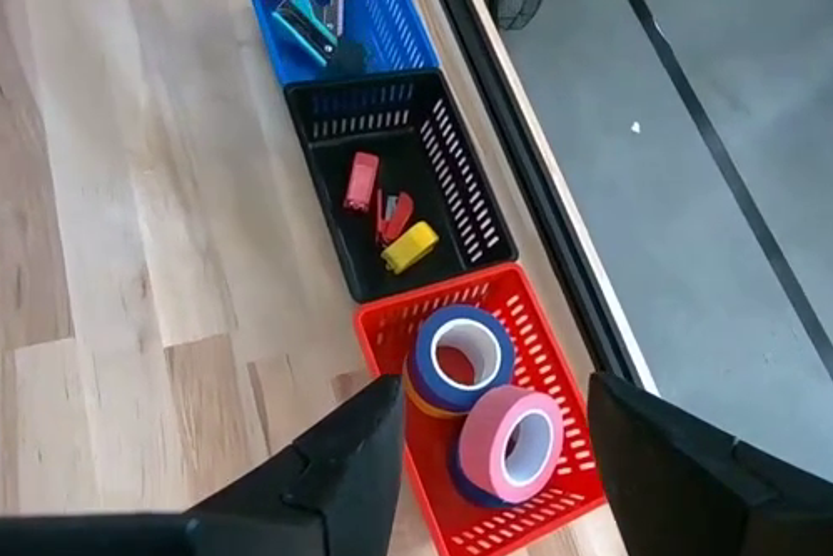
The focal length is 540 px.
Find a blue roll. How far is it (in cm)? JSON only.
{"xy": [463, 328], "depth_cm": 33.0}
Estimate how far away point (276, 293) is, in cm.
35.6
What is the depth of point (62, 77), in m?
0.37
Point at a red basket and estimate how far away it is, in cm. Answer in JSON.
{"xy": [478, 535], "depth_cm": 31.2}
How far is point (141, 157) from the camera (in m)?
0.36
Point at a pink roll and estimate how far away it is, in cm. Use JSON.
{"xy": [514, 414], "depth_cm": 28.9}
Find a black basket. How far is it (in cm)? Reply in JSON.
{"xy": [384, 116], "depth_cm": 40.2}
